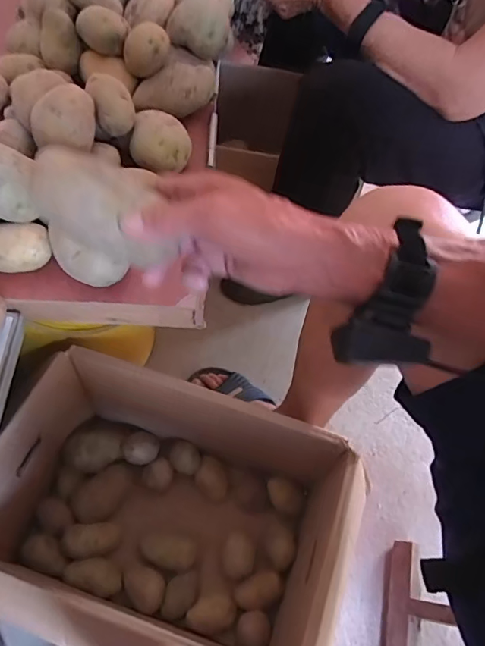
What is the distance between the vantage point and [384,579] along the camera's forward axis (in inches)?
29.36

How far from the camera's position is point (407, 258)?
340 millimetres

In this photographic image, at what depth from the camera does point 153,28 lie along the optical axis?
0.57 metres

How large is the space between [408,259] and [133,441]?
0.55 meters

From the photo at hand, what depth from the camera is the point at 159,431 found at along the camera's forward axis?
764 mm

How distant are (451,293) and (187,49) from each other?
48.5 centimetres

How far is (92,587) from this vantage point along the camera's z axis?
2.148 feet

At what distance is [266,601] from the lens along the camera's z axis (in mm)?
656

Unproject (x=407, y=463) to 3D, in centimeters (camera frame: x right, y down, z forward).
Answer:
(28.5, 24.7, 82.8)

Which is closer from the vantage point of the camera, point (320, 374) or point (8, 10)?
point (320, 374)

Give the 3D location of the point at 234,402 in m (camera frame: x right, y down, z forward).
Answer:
(-0.011, 0.104, 0.605)

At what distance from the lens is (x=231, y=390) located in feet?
2.75

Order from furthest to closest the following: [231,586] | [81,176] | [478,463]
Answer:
[231,586], [478,463], [81,176]

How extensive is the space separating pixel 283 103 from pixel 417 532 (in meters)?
0.87

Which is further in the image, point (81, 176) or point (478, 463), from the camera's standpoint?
point (478, 463)

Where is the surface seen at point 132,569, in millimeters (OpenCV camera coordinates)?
(-163, 364, 673)

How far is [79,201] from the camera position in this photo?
33.4 centimetres

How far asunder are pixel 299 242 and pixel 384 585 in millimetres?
654

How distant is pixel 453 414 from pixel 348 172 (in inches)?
16.62

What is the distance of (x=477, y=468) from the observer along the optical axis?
43.1cm

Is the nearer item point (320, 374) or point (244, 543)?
point (320, 374)

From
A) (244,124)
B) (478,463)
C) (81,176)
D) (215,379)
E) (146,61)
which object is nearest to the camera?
(81,176)

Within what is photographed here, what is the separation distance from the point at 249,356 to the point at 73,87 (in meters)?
0.55
